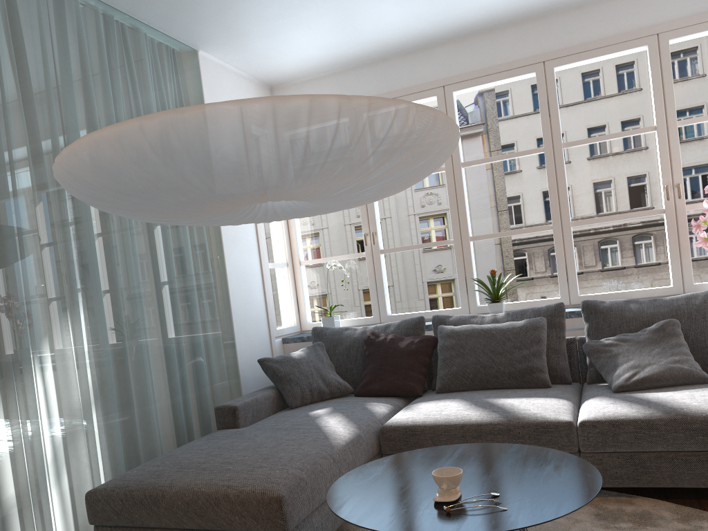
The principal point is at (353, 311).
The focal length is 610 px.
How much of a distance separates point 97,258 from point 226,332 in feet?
3.72

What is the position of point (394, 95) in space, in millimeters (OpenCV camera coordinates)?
(298, -1588, 4500)

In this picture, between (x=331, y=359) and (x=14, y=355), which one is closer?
(x=14, y=355)

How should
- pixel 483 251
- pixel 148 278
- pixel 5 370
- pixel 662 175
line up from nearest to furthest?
pixel 5 370
pixel 148 278
pixel 662 175
pixel 483 251

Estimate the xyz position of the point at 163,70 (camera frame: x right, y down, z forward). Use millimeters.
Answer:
(-1140, -1440, 3659)

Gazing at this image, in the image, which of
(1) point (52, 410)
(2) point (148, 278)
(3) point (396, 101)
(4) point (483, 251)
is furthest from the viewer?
(4) point (483, 251)

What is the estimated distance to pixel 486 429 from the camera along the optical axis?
9.54 feet

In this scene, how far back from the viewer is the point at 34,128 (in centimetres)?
277

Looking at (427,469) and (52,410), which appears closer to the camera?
(427,469)

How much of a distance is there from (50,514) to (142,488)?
494mm

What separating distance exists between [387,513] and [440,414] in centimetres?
143

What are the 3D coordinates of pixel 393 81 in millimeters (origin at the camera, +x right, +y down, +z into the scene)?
(293, -1695, 4502)

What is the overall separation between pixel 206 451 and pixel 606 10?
3.65 m

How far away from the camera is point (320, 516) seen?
2473 millimetres

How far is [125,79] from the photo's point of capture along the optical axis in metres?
3.35

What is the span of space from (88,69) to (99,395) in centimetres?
165

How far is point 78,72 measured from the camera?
9.97 feet

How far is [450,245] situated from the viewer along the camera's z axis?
6069 centimetres

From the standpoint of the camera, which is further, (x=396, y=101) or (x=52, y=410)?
(x=52, y=410)

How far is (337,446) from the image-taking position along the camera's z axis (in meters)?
2.77

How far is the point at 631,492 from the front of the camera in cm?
289

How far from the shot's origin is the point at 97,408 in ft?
9.64

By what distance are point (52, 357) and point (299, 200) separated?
1.41 metres
